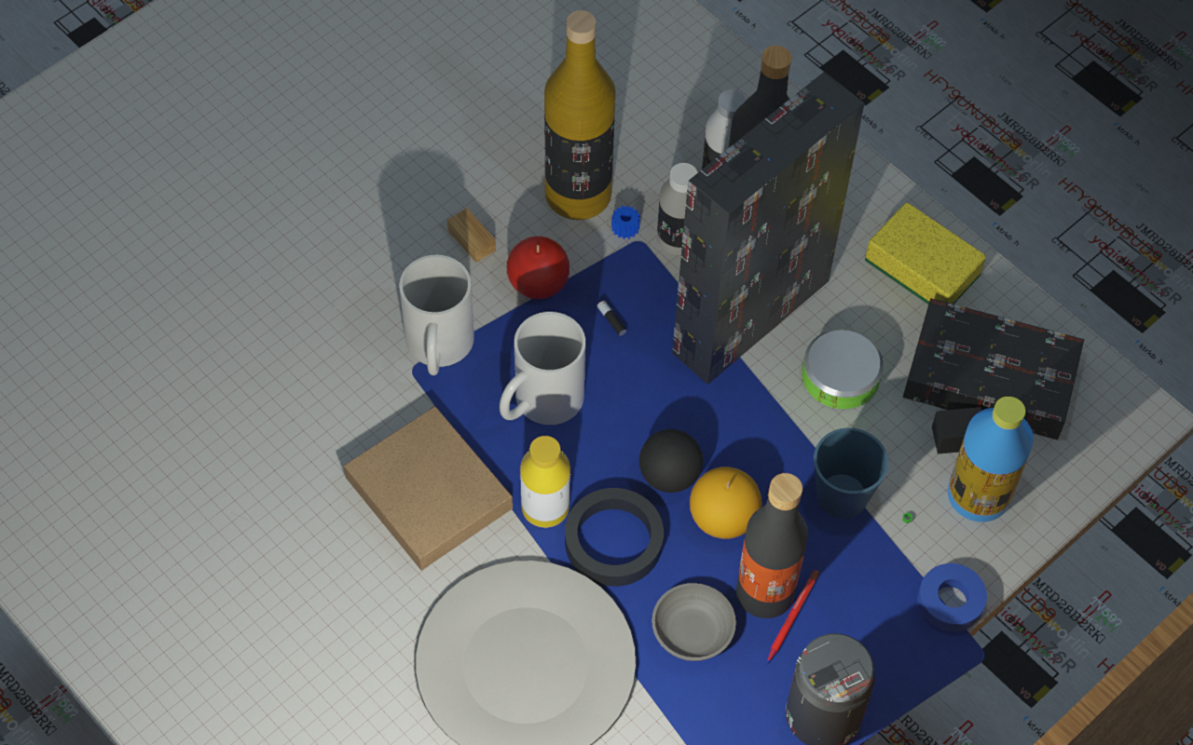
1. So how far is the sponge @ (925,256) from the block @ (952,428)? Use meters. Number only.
0.21
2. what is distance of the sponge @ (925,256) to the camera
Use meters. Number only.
2.39
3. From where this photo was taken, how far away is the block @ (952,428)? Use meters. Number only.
2.29
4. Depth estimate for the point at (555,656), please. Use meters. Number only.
2.18
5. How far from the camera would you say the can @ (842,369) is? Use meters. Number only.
2.32
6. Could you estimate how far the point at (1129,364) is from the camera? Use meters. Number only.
2.37
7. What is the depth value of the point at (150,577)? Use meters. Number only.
2.22
